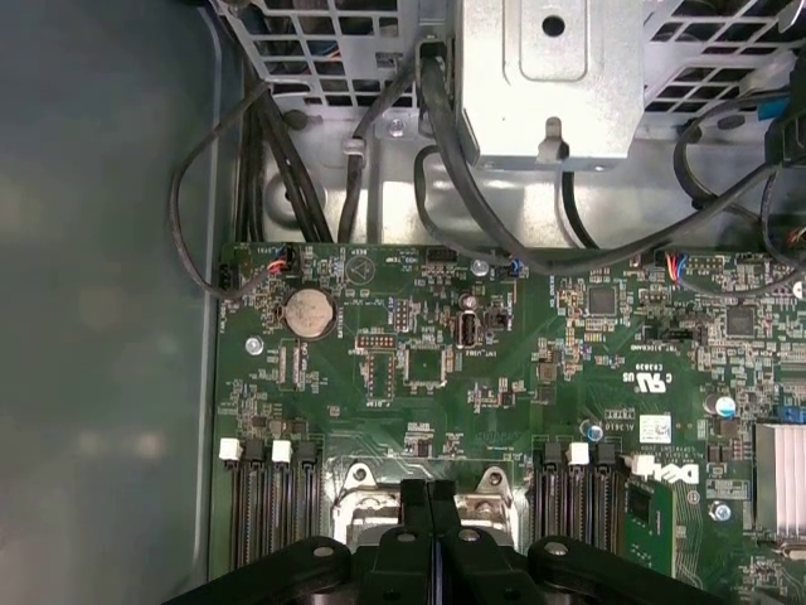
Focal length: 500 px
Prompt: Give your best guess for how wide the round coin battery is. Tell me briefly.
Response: The round coin battery: about 21 millimeters.

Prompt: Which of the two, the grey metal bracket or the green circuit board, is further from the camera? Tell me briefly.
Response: It's the green circuit board.

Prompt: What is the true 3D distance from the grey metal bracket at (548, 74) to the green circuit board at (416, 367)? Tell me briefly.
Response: I get 121 millimeters.

